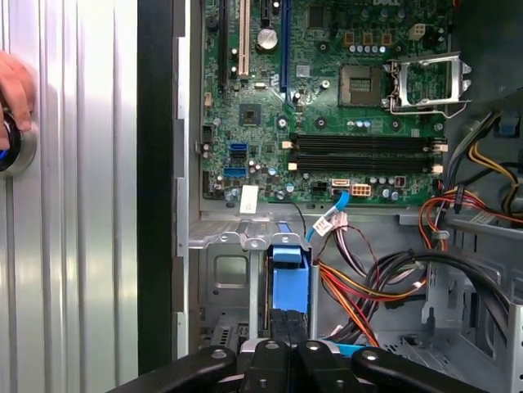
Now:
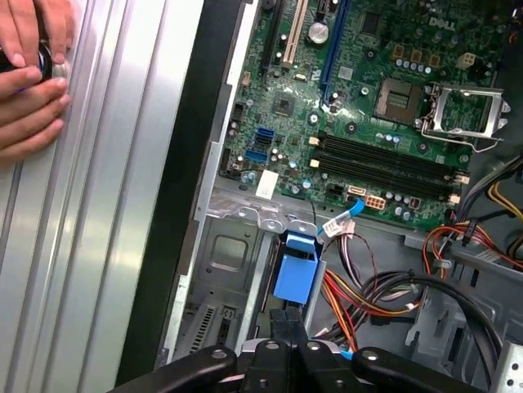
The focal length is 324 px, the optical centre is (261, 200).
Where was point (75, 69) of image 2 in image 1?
[43, 129]
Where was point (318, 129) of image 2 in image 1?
[289, 132]
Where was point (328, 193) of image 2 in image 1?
[313, 191]
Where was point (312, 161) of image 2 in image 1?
[290, 165]
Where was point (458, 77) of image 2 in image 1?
[414, 49]
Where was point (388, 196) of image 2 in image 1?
[372, 180]
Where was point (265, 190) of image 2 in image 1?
[248, 205]
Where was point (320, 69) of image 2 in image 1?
[277, 73]
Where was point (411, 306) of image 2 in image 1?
[418, 284]
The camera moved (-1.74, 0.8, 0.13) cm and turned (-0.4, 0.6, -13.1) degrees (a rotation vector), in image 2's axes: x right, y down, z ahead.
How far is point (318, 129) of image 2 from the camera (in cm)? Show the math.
In image 1: (289, 132)
Lens distortion: small
Corrected for the turn = (289, 132) rotated by (0.4, -0.6, 13.1) degrees = (301, 137)
Shift in x = 301 - 318 = -17 px
Pixels from centre = 301 - 261 = 40 px
Depth = (focal length · move right - pixels from centre · move ahead) / shift = (324 · (-1.74) - 40 · 0.13) / (-17) = (-563.76 - 5.2) / (-17) = -568.96 / (-17) = 33.5 cm
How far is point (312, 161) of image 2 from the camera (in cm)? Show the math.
In image 1: (290, 165)
Lens distortion: small
Corrected for the turn = (290, 165) rotated by (0.4, -0.6, 13.1) degrees = (294, 170)
Shift in x = 294 - 312 = -18 px
Pixels from centre = 294 - 261 = 33 px
Depth = (focal length · move right - pixels from centre · move ahead) / shift = (324 · (-1.74) - 33 · 0.13) / (-18) = (-563.76 - 4.29) / (-18) = -568.05 / (-18) = 31.6 cm
